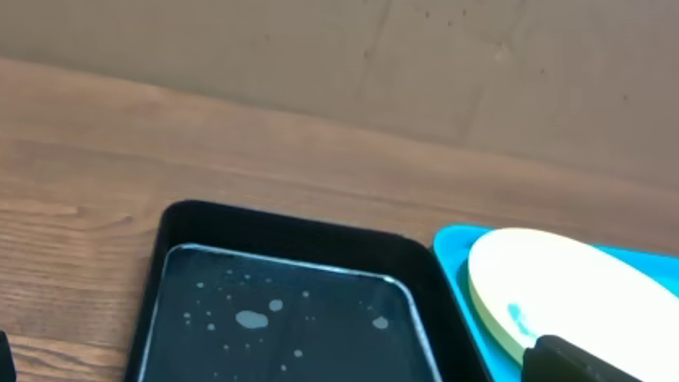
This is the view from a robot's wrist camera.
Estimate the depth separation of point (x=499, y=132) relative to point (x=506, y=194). It's 0.091 m deeper.
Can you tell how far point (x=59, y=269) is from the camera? Roughly 0.313 m from the viewpoint.
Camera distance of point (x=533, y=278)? 0.461 m.
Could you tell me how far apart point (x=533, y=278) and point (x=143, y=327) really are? Somewhere around 0.320 m.
